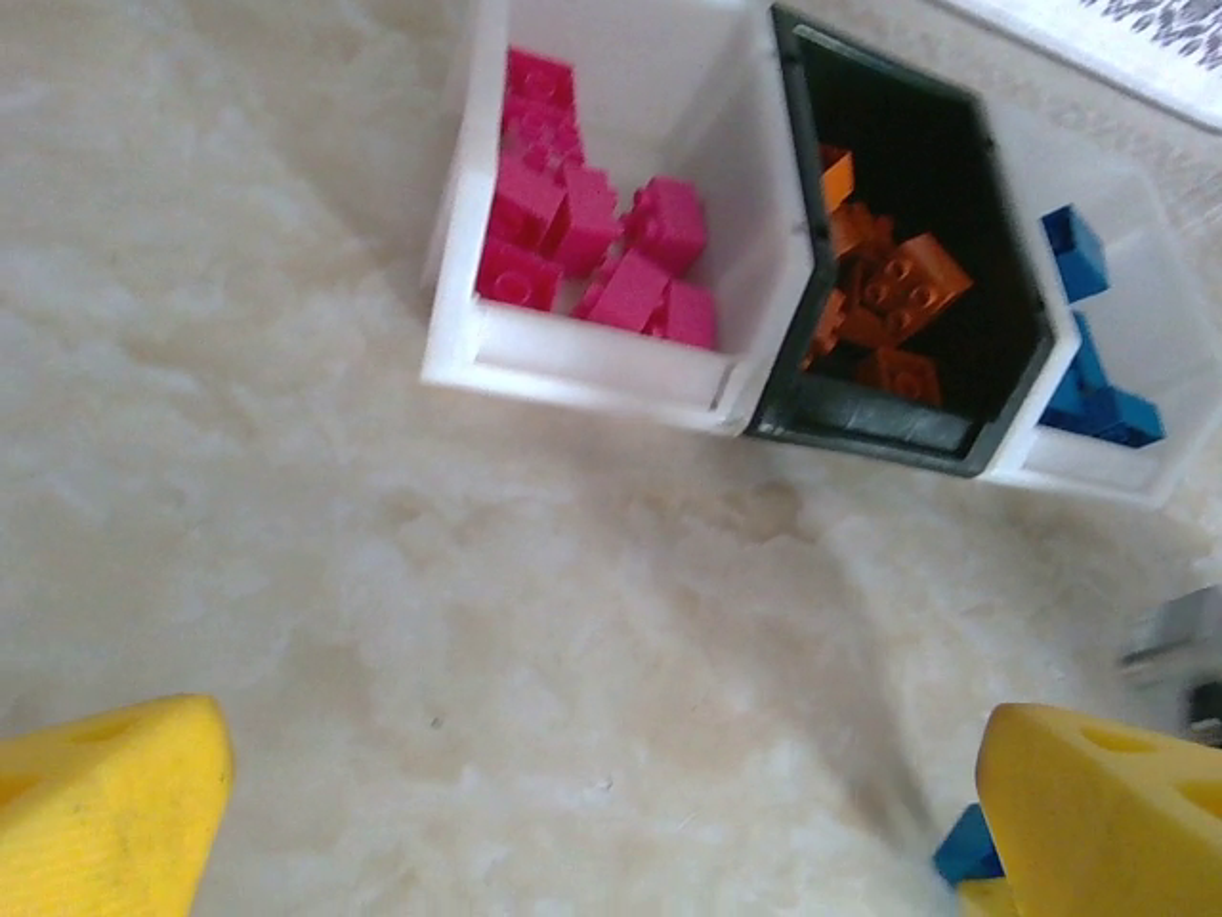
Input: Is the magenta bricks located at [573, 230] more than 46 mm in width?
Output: no
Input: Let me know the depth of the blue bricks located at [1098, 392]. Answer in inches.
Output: Looks like 14.3 in.
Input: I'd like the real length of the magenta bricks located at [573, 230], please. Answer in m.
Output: About 0.042 m.
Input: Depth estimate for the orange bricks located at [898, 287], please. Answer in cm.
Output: It's 33.3 cm away.
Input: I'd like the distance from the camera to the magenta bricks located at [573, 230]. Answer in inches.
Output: It's about 11.2 in away.
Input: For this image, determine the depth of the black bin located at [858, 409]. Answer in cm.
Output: It's 29.5 cm away.
